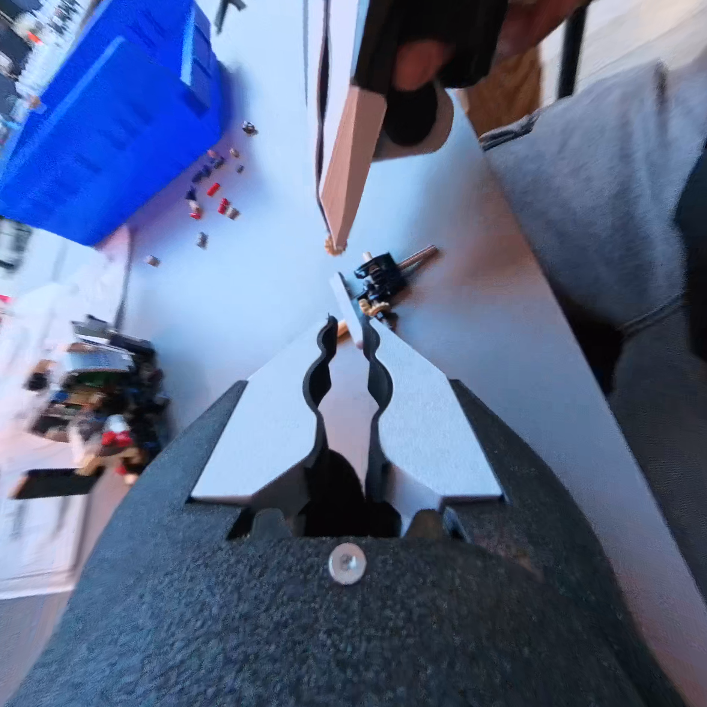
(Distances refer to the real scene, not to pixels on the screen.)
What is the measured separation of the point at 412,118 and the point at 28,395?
1.676 ft

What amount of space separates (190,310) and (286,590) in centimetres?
27.0

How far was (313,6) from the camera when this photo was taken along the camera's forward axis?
129mm

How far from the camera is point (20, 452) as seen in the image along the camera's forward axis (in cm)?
30.7

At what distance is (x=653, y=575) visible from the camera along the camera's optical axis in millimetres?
99

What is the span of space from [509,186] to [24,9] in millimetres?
6088

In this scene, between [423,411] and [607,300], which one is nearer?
[423,411]

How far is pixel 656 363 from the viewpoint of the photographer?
0.231 metres

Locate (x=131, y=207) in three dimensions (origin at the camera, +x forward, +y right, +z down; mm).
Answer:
(393, -290, -190)

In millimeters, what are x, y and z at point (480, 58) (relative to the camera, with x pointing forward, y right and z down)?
(107, 45, -105)

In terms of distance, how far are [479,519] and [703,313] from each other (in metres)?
0.246

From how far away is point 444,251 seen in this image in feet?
0.553

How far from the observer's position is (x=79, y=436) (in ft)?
0.648

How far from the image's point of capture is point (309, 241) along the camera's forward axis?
0.222 m

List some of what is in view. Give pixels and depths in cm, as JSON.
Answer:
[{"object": "blue bin", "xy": [101, 122], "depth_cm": 30.1}]

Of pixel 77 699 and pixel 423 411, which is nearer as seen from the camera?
pixel 77 699

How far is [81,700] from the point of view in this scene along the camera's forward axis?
3.7 centimetres

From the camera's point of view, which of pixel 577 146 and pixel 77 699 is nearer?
pixel 77 699
